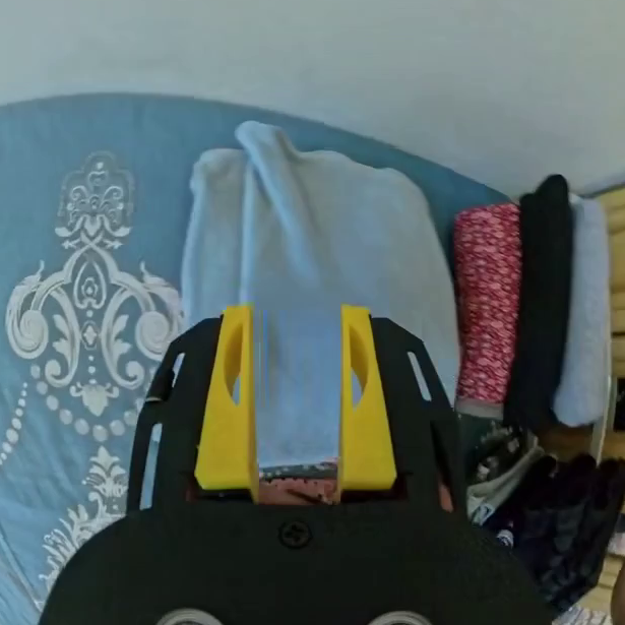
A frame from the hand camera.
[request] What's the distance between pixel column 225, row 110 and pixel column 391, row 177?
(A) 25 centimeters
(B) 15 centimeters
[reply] A
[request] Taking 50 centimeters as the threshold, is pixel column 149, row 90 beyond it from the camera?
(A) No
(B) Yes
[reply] A
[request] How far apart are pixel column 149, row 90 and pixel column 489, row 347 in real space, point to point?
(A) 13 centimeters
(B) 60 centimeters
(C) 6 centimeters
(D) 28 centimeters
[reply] B
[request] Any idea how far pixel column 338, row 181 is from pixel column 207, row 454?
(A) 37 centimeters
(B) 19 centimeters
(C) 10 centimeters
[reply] A
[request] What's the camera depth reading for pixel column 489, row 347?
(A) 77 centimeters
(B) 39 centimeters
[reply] B
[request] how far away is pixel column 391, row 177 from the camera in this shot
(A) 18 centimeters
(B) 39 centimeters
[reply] B
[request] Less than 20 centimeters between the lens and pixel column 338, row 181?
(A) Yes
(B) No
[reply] B
